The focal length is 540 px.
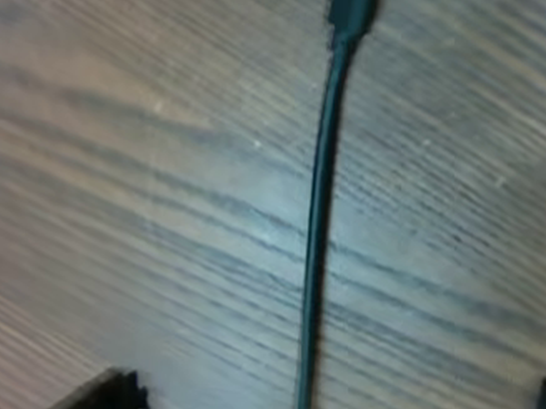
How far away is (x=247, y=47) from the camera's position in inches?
5.78

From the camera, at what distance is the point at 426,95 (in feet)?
0.44

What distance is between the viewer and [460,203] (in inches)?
5.63

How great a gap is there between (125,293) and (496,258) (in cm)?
13.1

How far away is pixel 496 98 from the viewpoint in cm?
12.8

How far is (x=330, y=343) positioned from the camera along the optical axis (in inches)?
7.12

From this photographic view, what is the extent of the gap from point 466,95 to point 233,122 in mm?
66

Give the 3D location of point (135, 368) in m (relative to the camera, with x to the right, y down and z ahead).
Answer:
(-0.053, 0.065, 0.222)

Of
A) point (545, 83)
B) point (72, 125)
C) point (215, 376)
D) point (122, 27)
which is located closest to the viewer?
point (545, 83)

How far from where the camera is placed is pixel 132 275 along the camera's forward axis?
20.0cm

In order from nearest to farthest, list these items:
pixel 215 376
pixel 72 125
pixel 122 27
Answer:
pixel 122 27
pixel 72 125
pixel 215 376

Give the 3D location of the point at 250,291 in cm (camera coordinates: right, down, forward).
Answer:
(-0.7, 2.9, 18.3)

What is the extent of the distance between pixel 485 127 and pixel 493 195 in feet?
0.06

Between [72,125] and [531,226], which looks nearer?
[531,226]

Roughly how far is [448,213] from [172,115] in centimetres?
8.5

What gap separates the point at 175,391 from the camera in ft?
0.72

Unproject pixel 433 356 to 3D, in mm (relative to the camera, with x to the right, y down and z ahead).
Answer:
(52, 49, 168)

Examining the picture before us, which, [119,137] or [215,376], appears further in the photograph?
[215,376]

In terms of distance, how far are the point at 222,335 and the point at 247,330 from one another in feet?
0.04

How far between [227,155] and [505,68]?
8.2 cm

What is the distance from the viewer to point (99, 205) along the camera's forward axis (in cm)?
19.1

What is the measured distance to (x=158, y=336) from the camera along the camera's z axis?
0.685 feet

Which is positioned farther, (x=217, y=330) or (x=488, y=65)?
(x=217, y=330)
